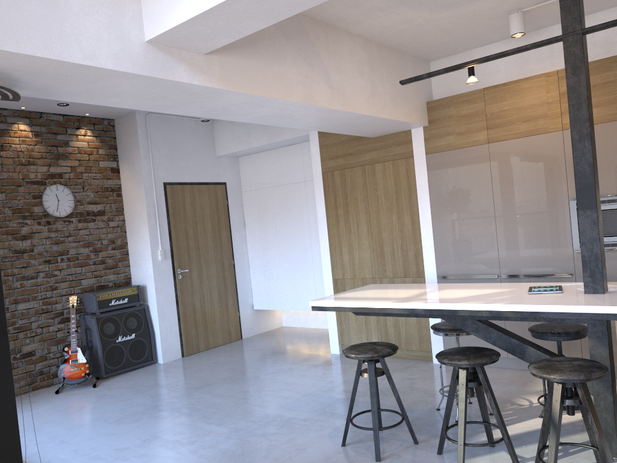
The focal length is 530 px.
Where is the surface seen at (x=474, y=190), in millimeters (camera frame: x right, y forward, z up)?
(1477, 4753, 435)

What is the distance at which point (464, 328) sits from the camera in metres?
3.43

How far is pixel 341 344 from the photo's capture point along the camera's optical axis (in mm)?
5896

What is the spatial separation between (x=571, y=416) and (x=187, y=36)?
10.9 feet

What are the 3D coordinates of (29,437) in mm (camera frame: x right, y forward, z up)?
(-2190, 4199, -1553)

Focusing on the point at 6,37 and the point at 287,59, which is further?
the point at 287,59

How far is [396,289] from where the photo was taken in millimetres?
3907

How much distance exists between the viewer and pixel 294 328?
24.9ft

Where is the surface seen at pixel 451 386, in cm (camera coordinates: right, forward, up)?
(82, 309, -85)

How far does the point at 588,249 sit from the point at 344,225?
298 cm

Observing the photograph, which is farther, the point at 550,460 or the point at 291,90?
the point at 291,90

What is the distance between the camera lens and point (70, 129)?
604 cm

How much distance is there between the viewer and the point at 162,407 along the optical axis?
4.61 metres

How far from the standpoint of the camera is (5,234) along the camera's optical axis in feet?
17.9

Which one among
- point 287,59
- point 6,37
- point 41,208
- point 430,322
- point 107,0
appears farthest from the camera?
point 41,208

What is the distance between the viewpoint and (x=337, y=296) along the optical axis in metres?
3.87

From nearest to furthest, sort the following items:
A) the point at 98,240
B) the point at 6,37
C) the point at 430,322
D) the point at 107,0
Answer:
1. the point at 6,37
2. the point at 107,0
3. the point at 430,322
4. the point at 98,240

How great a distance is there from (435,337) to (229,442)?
2.31m

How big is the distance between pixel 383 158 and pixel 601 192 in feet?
6.47

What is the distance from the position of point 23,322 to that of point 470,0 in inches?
201

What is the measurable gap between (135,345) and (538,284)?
4.44m

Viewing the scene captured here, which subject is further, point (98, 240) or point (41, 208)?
point (98, 240)

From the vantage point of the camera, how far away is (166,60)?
2.73 m
